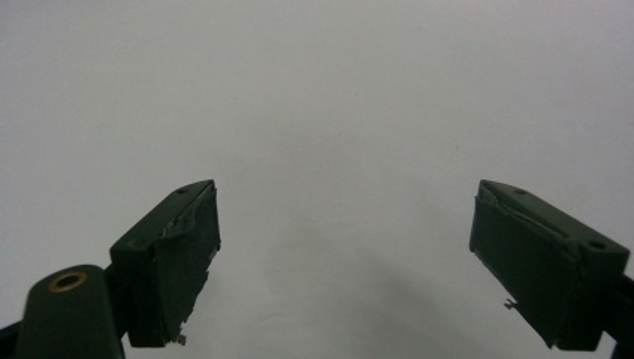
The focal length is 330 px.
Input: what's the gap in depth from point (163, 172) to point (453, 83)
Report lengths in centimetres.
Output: 5.1
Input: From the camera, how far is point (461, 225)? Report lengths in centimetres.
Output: 14.2
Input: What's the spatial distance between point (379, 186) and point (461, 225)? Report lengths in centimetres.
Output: 3.9
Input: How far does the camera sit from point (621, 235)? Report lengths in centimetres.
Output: 14.6
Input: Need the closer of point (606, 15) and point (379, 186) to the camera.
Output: point (379, 186)
